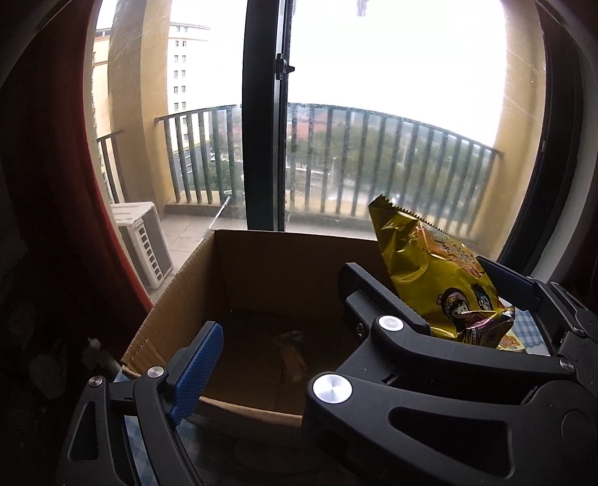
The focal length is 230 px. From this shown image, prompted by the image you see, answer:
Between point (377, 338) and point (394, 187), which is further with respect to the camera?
point (394, 187)

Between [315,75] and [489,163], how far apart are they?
492 mm

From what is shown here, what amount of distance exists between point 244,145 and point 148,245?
3.813ft

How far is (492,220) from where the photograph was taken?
0.527 m

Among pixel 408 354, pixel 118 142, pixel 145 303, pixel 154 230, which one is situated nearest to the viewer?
pixel 408 354

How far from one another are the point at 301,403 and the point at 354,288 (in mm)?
204

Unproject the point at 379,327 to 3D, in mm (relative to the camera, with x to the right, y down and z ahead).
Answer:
(22, 23, 59)

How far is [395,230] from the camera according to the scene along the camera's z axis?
0.371 feet

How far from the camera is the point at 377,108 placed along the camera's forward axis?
17.52 inches

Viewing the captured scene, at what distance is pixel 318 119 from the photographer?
48.2cm

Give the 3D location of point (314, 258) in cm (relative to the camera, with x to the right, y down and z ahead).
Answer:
(1.7, 1.7, 25.8)

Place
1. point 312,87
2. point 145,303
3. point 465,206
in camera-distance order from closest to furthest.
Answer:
1. point 312,87
2. point 465,206
3. point 145,303

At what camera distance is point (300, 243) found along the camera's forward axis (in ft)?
0.826

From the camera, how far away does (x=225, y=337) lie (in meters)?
0.289

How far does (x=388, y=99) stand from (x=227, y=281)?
493 millimetres

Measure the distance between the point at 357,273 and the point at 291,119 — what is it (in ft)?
1.631

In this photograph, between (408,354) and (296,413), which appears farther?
(296,413)

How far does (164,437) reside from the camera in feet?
0.128

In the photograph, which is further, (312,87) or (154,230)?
(154,230)

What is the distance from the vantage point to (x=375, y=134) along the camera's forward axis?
1.582 ft

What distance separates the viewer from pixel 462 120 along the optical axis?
1.333 ft

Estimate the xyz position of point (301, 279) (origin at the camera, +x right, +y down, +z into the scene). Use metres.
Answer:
(0.003, 0.044, 0.275)

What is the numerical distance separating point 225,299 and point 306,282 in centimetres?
11.4
